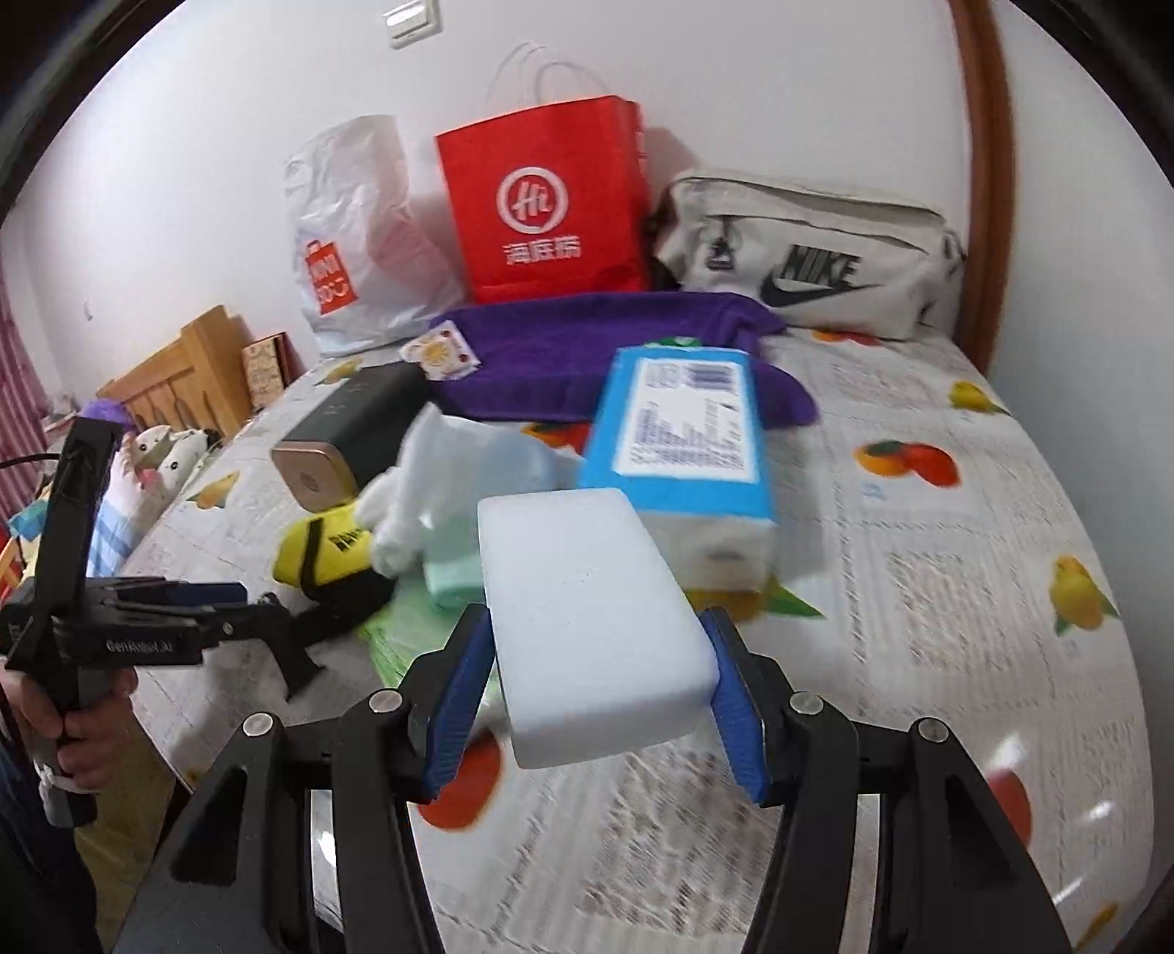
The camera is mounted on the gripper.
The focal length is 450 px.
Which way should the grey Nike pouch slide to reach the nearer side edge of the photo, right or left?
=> right
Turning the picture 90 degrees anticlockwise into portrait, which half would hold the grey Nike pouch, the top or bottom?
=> top
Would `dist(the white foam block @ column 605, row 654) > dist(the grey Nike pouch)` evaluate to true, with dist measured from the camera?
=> no
